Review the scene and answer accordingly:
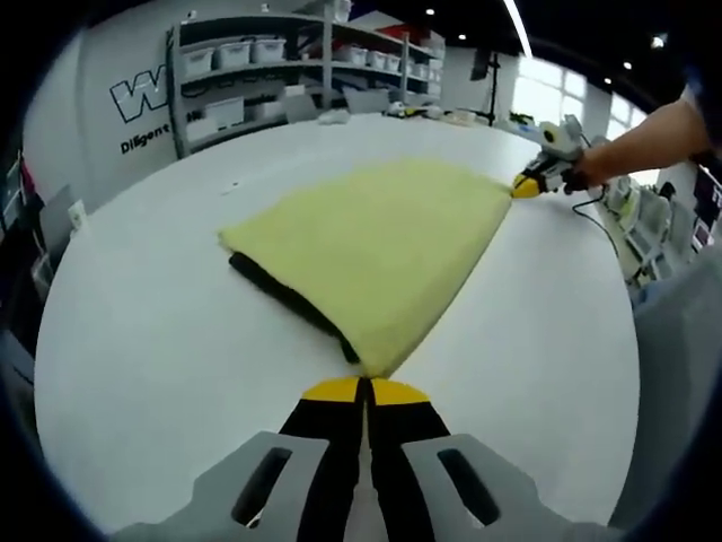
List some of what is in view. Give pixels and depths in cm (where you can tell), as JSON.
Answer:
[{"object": "white table", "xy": [158, 339]}, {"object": "pale yellow garment", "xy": [378, 232], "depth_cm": 22.1}]

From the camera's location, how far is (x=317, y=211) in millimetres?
250

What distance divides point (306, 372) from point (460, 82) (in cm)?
613.5

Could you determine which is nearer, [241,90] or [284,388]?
[284,388]

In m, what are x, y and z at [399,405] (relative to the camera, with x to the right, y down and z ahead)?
(0.013, 0.050, 0.078)

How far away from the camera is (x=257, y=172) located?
37.5 cm

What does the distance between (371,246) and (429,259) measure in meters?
0.05

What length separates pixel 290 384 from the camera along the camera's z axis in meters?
0.12

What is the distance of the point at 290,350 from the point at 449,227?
0.613 ft

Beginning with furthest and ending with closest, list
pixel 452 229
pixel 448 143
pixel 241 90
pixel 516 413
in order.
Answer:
1. pixel 241 90
2. pixel 448 143
3. pixel 452 229
4. pixel 516 413

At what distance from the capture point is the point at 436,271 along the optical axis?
0.18 metres

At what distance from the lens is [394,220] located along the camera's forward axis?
236 mm

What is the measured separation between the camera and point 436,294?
0.17 metres

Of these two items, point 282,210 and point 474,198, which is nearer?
point 282,210

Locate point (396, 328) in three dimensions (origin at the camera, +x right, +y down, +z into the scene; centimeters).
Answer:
(1.9, 3.5, 14.5)

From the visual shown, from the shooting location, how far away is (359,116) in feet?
3.48

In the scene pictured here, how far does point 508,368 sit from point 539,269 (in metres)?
0.13

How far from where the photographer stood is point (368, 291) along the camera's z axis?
6.47 inches
